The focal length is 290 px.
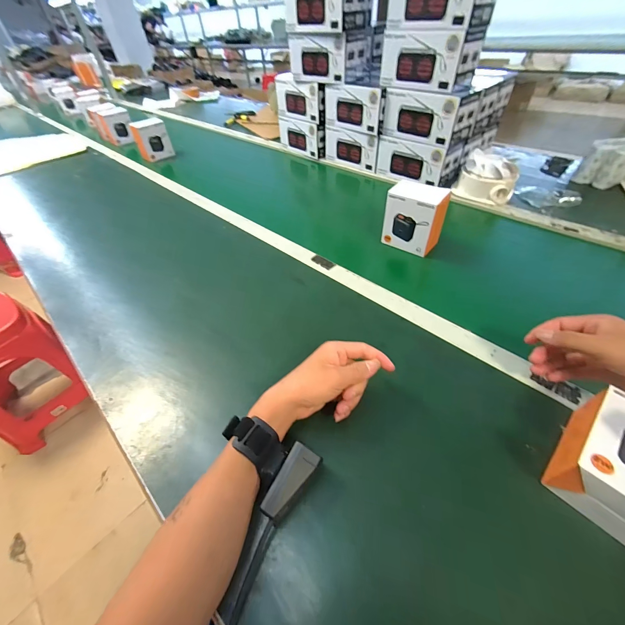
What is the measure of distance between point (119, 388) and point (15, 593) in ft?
3.060

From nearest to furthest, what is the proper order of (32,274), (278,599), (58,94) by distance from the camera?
1. (278,599)
2. (32,274)
3. (58,94)

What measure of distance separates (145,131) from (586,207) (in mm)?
1323

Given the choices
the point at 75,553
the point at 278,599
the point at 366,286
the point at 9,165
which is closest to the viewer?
the point at 278,599

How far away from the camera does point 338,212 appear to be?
0.998 meters

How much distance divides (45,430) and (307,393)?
1247 millimetres

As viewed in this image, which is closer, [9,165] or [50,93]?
[9,165]

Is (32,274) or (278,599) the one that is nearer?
(278,599)

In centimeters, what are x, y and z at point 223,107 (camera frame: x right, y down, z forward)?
(-49.9, -115.3, 163.1)

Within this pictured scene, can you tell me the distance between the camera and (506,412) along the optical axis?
1.156ft

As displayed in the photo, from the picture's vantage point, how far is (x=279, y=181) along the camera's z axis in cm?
110.4

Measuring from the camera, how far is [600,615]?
243 mm

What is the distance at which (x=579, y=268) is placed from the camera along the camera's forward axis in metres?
0.742

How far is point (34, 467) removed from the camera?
1010 mm

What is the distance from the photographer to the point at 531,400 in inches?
14.17

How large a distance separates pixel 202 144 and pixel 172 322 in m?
0.873

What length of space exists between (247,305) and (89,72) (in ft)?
8.503

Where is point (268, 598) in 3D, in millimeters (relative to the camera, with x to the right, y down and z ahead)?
(-38, 248, 252)

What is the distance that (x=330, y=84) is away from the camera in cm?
79.3

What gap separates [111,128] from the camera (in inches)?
44.02

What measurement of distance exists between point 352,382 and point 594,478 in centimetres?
22.1

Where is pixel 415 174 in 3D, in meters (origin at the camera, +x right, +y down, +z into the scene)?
(0.273, -0.366, 0.769)

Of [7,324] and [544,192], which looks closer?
[544,192]
